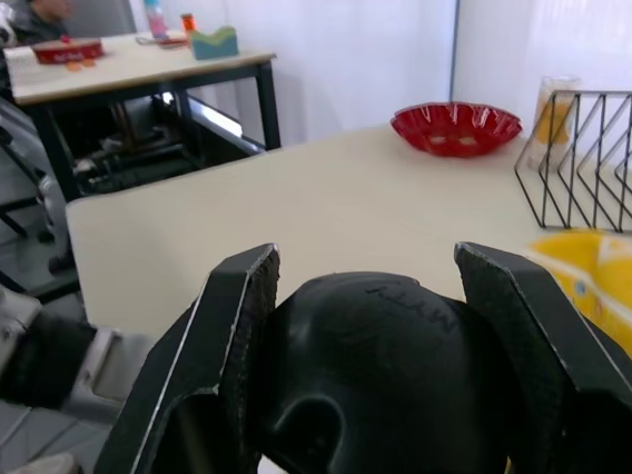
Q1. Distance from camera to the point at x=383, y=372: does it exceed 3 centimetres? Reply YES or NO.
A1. YES

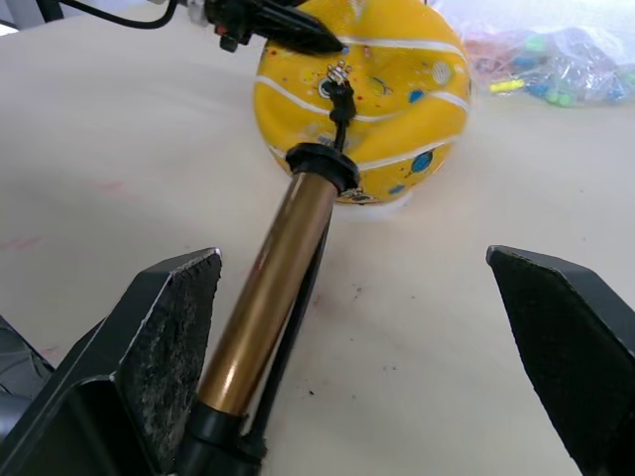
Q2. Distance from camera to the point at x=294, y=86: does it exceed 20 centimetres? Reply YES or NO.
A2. YES

